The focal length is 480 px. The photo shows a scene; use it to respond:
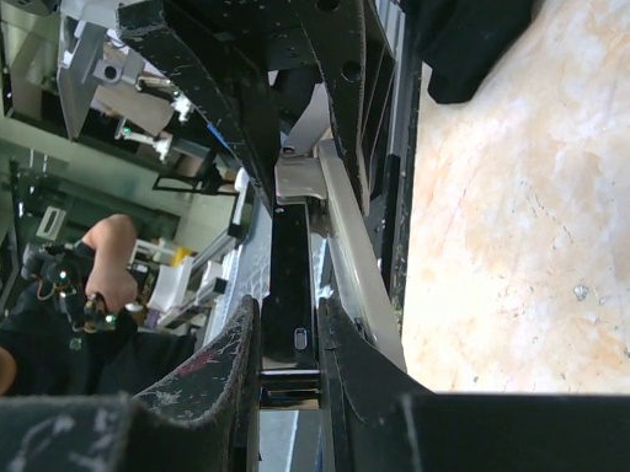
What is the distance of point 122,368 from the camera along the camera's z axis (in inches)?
44.27

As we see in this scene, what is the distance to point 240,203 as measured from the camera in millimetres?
985

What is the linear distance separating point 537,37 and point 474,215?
5.79 inches

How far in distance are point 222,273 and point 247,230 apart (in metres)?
0.131

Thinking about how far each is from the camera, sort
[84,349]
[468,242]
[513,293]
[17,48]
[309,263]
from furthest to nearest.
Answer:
[17,48]
[84,349]
[468,242]
[513,293]
[309,263]

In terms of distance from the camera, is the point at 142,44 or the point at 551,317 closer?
the point at 142,44

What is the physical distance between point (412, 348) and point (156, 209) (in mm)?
5177

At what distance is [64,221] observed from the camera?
4989mm

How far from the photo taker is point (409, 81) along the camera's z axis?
1.786 ft

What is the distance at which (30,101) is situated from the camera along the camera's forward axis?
182.76 inches

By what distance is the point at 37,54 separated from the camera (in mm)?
4454

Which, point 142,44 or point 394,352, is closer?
point 394,352

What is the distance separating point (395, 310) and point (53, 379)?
0.852 meters

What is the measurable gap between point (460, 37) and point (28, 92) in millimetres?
5220

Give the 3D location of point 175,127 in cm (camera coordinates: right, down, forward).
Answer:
(-89.0, -69.4, 306.4)

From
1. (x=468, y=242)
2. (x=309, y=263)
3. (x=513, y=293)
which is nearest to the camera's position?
(x=309, y=263)

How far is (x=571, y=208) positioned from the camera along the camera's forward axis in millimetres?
295

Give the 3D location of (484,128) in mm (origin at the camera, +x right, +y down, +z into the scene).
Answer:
(139, -88, 397)

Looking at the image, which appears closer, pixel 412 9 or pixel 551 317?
pixel 551 317

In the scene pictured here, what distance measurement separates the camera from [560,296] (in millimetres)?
282

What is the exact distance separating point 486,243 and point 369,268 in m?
0.230

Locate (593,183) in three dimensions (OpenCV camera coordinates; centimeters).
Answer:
(16.6, -3.1, 28.7)

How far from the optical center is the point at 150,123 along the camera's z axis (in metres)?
2.879
